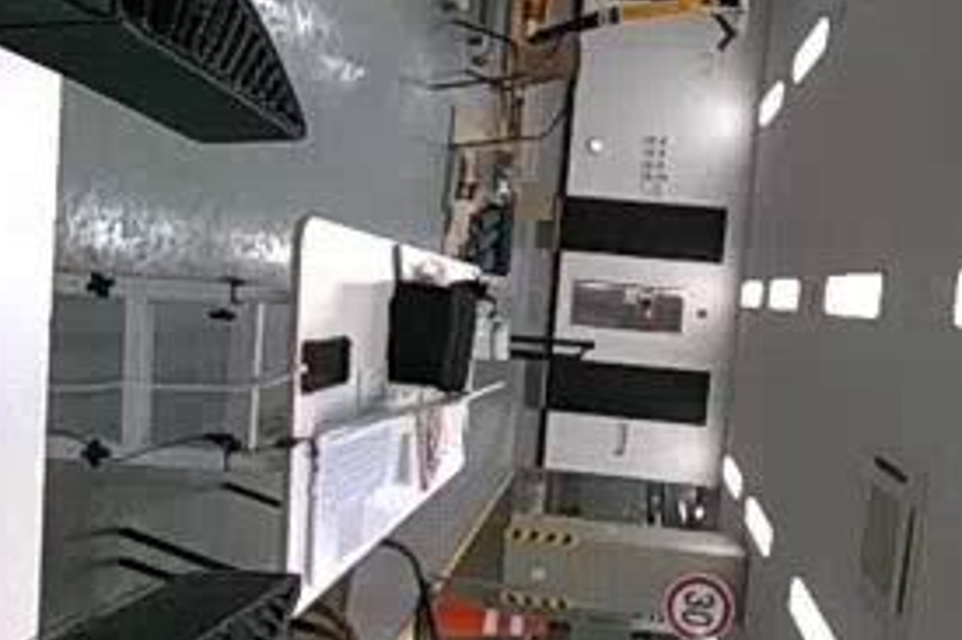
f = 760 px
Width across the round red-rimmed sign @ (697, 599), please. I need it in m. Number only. 0.47
